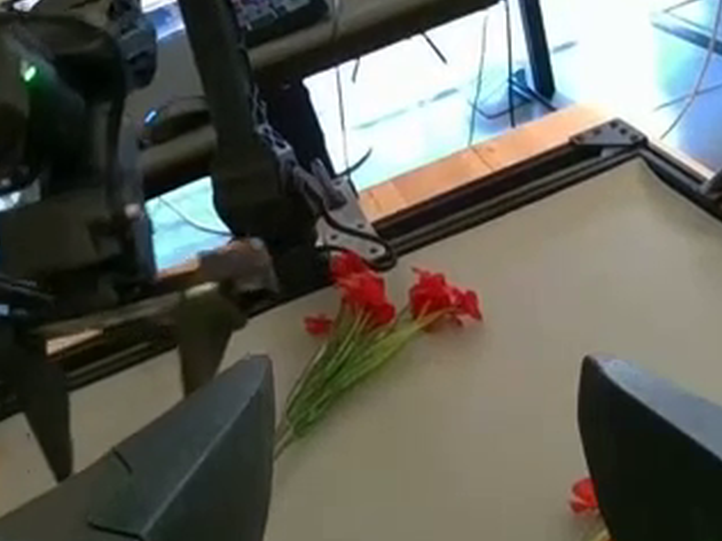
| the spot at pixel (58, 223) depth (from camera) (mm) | 346 |
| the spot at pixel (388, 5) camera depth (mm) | 1014 |
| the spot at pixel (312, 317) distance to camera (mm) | 716 |
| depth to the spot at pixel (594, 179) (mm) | 764 |
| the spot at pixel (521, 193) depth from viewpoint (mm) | 776 |
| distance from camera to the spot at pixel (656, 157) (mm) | 751 |
